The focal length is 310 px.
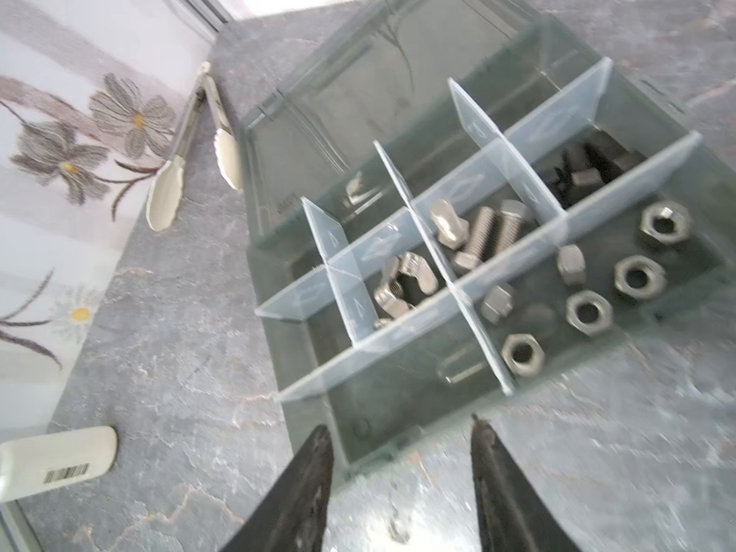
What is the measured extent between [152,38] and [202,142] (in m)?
0.18

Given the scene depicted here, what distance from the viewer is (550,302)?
0.20m

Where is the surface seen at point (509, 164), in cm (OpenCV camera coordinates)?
(9.7, -7.1, 20.0)

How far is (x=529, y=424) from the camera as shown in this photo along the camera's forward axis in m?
0.20

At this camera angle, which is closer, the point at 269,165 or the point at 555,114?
the point at 555,114

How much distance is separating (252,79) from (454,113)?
33.5 centimetres

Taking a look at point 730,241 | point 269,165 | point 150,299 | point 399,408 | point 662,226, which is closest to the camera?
point 730,241

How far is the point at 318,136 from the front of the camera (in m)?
0.35

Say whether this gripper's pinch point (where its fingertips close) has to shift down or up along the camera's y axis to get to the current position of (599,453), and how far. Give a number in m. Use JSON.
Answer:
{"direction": "down", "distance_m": 0.052}

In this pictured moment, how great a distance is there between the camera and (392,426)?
0.24 metres

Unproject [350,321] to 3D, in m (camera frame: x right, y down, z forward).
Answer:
(-0.010, 0.029, 0.217)

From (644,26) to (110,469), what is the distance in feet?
2.16

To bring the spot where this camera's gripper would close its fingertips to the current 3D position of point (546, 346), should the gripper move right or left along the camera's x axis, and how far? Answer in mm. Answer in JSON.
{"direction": "right", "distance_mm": 111}

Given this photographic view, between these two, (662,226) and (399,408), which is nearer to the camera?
(662,226)

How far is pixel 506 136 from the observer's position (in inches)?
7.36

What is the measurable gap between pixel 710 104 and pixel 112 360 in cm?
64.9

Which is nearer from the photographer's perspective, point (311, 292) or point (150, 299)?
point (311, 292)

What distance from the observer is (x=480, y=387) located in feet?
0.71

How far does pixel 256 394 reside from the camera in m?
0.32

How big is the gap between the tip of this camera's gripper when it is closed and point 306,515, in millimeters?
30

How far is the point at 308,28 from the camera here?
1.353 ft

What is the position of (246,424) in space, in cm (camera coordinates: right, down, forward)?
(-11.2, 13.1, 31.3)

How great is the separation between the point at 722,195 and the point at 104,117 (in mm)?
678

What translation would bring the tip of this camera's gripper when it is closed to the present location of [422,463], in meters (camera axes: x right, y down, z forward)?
(0.032, 0.079, 0.130)

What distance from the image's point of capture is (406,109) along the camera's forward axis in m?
0.30

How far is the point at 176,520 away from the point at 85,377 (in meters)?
0.26

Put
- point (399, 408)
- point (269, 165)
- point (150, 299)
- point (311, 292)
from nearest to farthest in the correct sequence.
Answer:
point (399, 408)
point (311, 292)
point (269, 165)
point (150, 299)
